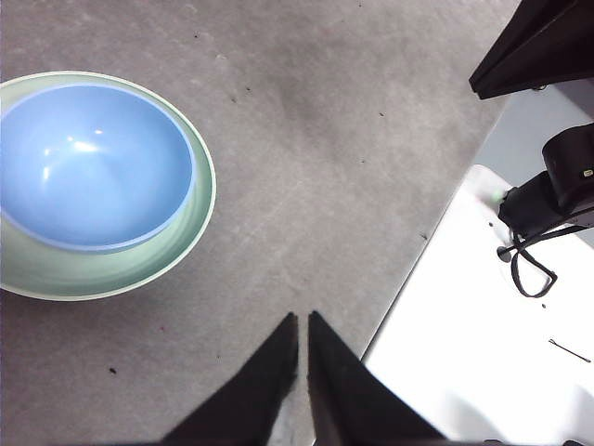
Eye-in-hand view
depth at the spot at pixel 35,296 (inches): 9.9
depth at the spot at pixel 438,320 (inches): 16.3
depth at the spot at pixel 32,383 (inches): 10.9
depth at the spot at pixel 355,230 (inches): 16.7
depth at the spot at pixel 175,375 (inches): 12.3
